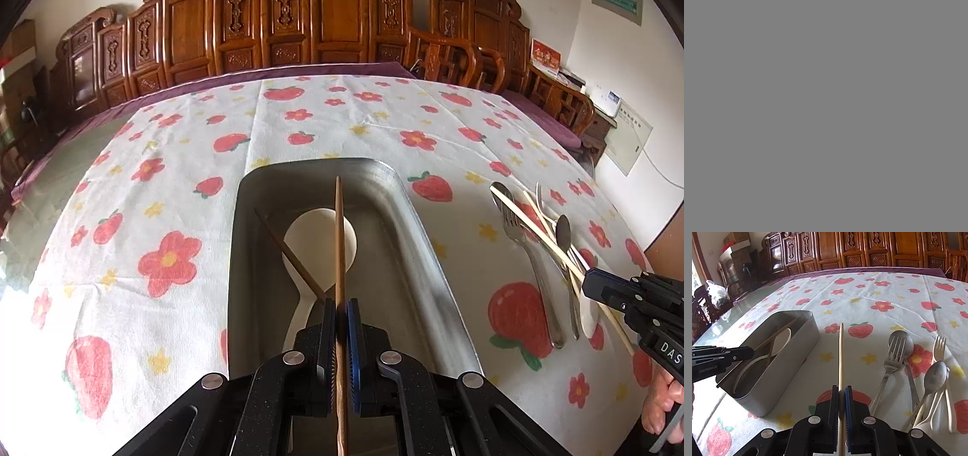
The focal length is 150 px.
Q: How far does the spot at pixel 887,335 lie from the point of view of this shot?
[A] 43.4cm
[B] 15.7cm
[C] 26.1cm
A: [C] 26.1cm
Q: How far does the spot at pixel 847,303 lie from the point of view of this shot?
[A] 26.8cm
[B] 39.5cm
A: [B] 39.5cm
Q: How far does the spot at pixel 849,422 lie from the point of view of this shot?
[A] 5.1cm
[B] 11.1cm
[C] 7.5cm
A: [C] 7.5cm
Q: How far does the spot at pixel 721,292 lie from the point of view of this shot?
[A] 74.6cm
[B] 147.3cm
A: [B] 147.3cm
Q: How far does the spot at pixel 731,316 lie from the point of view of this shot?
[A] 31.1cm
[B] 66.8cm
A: [B] 66.8cm
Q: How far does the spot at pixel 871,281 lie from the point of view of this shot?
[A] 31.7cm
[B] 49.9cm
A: [B] 49.9cm
